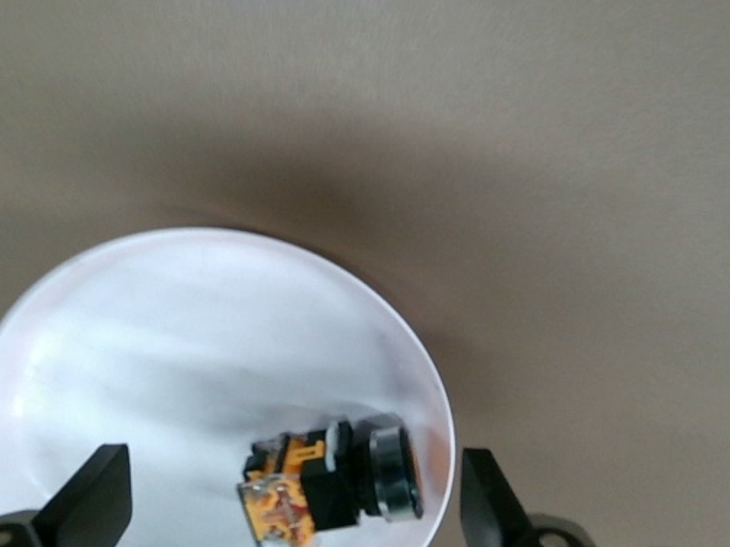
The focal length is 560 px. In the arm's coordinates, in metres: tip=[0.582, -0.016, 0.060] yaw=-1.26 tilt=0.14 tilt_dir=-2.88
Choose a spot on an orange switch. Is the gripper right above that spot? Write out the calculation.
Orange switch: at (326, 488)
Where the gripper would land: (309, 374)
Error right in the image ≈ 0.006 m
Error up in the image ≈ -0.030 m
Image right, in the arm's axes = (cos(yaw), sin(yaw)) = (cos(-1.26), sin(-1.26)) = (0.306, -0.952)
Image up, in the arm's axes = (-sin(yaw), cos(yaw)) = (0.952, 0.306)
Move = error right × image right + error up × image up = 0.006 × (0.306, -0.952) + (-0.030) × (0.952, 0.306) = (-0.027, -0.015) m
Target = tip + move = (0.582, -0.016) + (-0.027, -0.015) = (0.555, -0.031) m
Distance to move = √((-0.027)² + (-0.015)²) = 0.031 m
Lined up (within 0.02 m)? 0.031 ≥ 0.02, so no
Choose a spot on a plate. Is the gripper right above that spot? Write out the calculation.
Plate: at (147, 344)
Where the gripper would land: (309, 374)
Error right in the image ≈ -0.062 m
Error up in the image ≈ 0.013 m
Image right, in the arm's axes = (cos(yaw), sin(yaw)) = (cos(-1.26), sin(-1.26)) = (0.306, -0.952)
Image up, in the arm's axes = (-sin(yaw), cos(yaw)) = (0.952, 0.306)
Move = error right × image right + error up × image up = -0.062 × (0.306, -0.952) + 0.013 × (0.952, 0.306) = (-0.007, 0.063) m
Target = tip + move = (0.582, -0.016) + (-0.007, 0.063) = (0.575, 0.047) m
Distance to move = √((-0.007)² + 0.063²) = 0.063 m
Lined up (within 0.02 m)? 0.063 ≥ 0.02, so no
